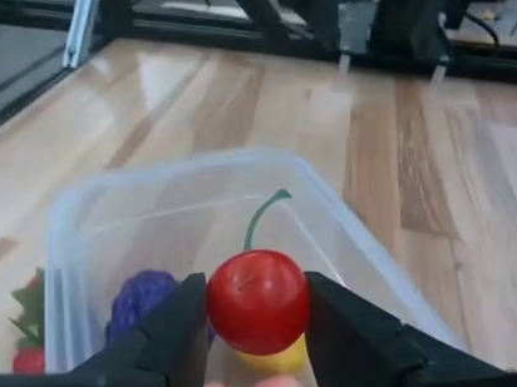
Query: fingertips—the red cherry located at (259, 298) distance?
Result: ~1.6 cm
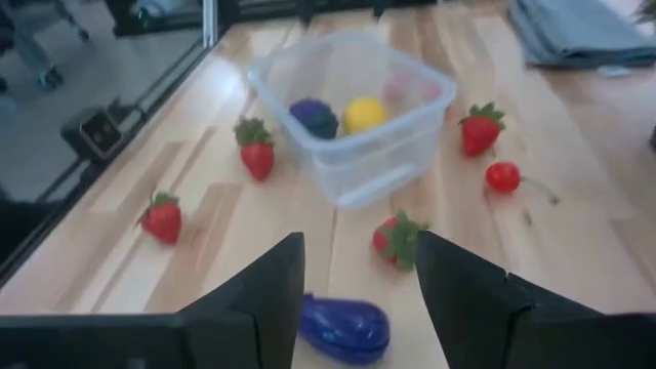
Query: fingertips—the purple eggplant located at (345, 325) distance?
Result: ~8.9 cm
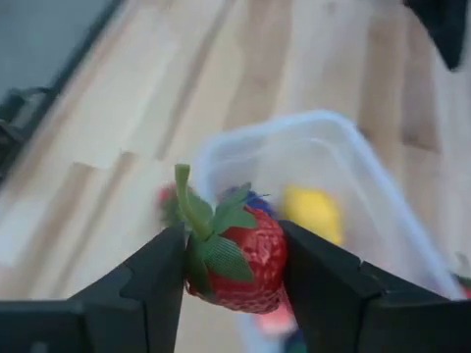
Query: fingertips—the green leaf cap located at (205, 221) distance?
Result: ~1.4 cm
